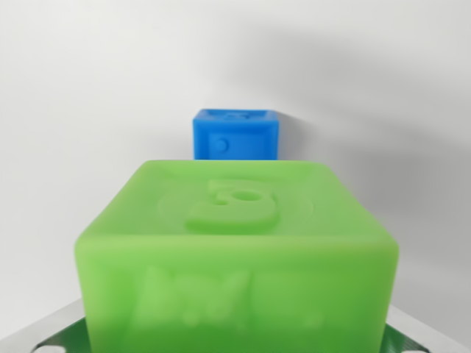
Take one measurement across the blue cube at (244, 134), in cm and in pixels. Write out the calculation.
True size ≈ 5.2 cm
Endpoints: (193, 134), (277, 134)
Size in pixels = 277 - 193 = 84 px
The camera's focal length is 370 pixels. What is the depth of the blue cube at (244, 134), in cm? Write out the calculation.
Distance from the camera = focal length * true size / size in pixels = 370 * 5.2 / 84 = 22.9 cm
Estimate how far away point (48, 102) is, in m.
0.274
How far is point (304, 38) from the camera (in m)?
0.259
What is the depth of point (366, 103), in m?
0.271
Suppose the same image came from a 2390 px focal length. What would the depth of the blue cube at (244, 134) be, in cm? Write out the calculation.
Distance from the camera = focal length * true size / size in pixels = 2390 * 5.2 / 84 = 148.0 cm
